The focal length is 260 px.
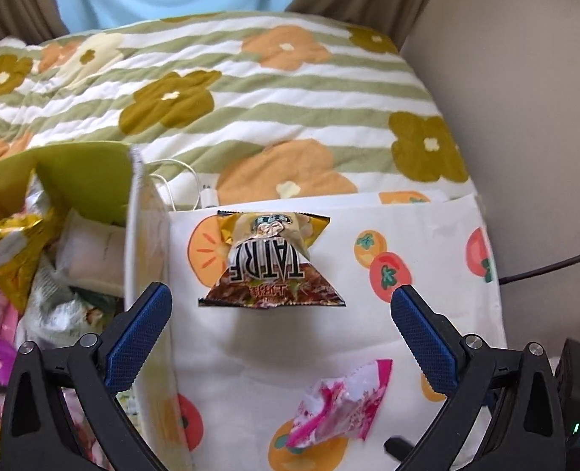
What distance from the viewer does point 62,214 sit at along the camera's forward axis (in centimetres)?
17.8

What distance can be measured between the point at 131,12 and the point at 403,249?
1447mm

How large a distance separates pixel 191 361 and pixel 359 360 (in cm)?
17.3

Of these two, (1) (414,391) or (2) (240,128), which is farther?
(2) (240,128)

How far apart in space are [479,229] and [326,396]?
303 millimetres

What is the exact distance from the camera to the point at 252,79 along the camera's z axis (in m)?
0.60

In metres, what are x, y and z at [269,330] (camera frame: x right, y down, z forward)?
(-0.020, 0.095, 0.249)

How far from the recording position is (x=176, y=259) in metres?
0.25

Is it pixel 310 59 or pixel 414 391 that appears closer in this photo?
pixel 414 391

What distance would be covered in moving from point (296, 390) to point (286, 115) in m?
0.56

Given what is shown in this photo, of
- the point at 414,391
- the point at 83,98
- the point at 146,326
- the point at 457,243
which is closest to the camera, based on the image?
the point at 146,326

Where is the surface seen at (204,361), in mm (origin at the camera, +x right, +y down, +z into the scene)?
(-82, 126, 227)

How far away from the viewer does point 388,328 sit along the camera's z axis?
270 millimetres

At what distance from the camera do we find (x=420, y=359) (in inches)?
3.18

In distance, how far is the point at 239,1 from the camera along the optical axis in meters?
0.84

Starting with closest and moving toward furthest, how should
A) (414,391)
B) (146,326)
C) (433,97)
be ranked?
(146,326) < (414,391) < (433,97)

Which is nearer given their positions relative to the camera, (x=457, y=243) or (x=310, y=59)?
(x=457, y=243)

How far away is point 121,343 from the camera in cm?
6.7

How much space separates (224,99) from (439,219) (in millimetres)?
539

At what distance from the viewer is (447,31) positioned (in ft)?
2.09

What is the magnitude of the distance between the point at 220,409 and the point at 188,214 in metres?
0.21

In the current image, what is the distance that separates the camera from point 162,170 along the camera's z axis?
0.47m

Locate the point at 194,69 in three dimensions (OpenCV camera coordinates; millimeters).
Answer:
(-267, -461, 589)
